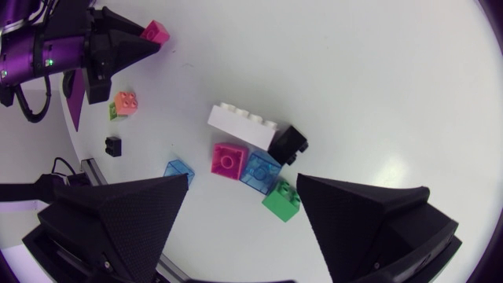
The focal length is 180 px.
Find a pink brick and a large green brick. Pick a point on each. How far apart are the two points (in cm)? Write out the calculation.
Pink brick: pixel (229, 153), depth ~ 18.4 cm
Large green brick: pixel (281, 201), depth ~ 15.1 cm
Gap in the image plane ~ 6.3 cm
Depth gap = 18.4 - 15.1 = 3.3 cm
Straight-line distance = sqrt(gap in the image plane**2 + depth gap**2) = sqrt(6.3**2 + 3.3**2) = 7.1 cm
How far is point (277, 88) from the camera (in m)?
0.18
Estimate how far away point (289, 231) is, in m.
0.18
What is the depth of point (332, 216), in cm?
6.9
